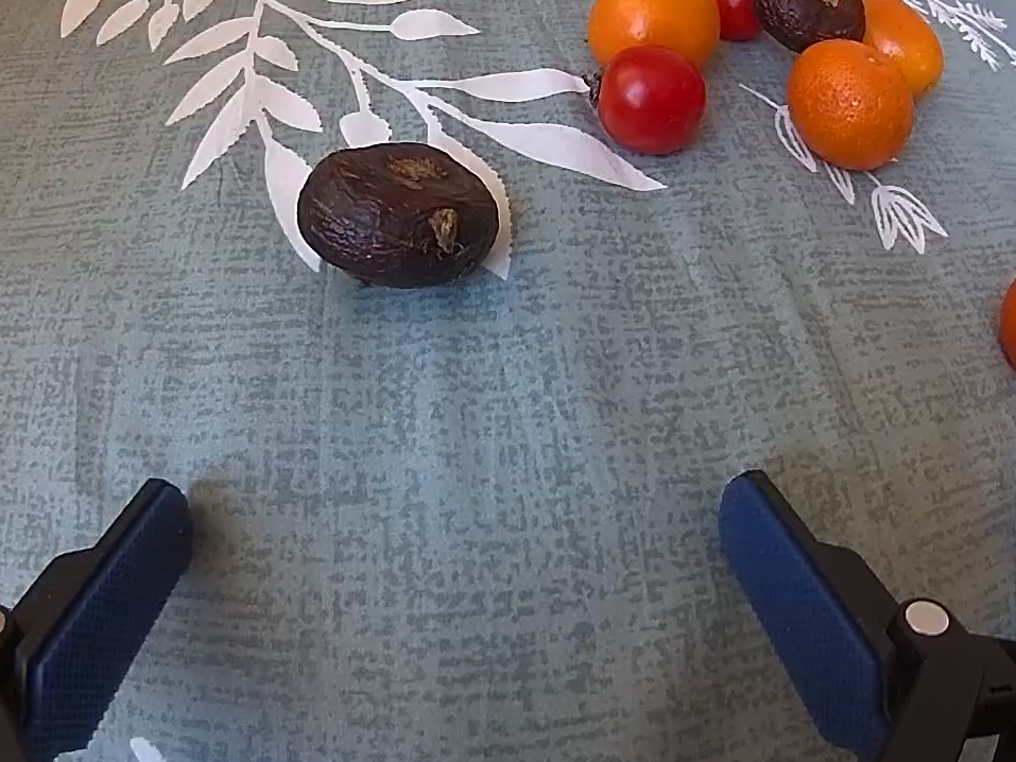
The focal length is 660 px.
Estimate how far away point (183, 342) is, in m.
0.134
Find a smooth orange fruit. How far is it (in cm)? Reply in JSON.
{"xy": [847, 97], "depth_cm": 14.7}
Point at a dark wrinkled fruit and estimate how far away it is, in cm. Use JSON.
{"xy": [388, 212], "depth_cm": 12.2}
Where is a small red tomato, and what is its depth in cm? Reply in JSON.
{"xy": [648, 92], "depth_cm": 15.3}
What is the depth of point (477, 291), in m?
0.141
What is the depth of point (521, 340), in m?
0.133
